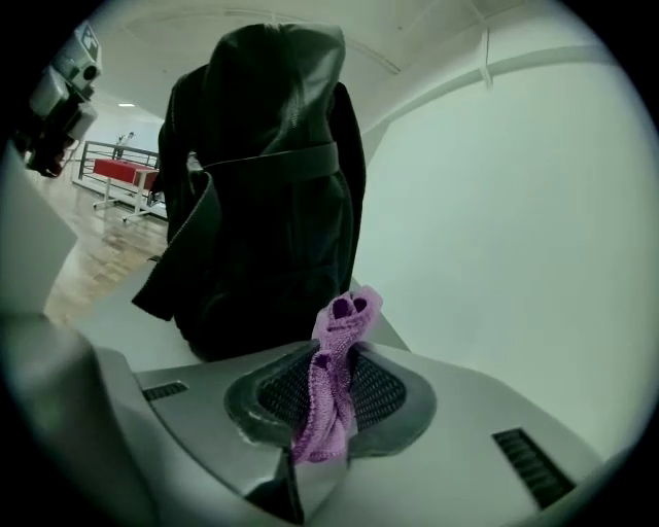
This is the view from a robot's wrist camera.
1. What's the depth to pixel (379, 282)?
70.3 centimeters.
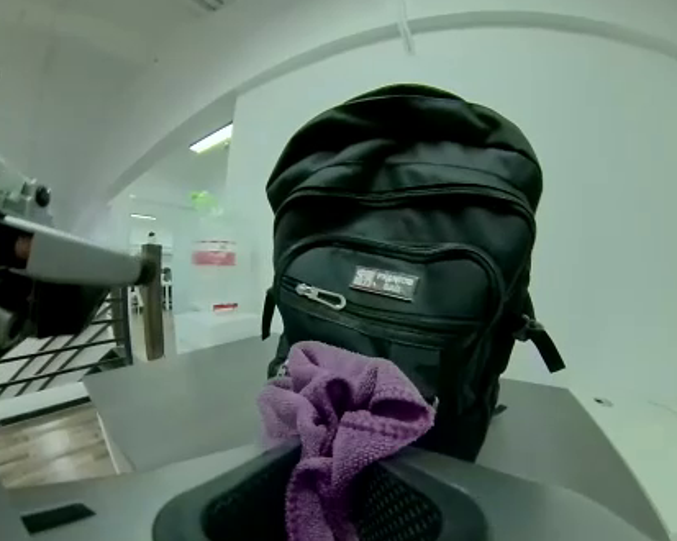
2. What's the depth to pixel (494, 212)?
17.9 centimeters.
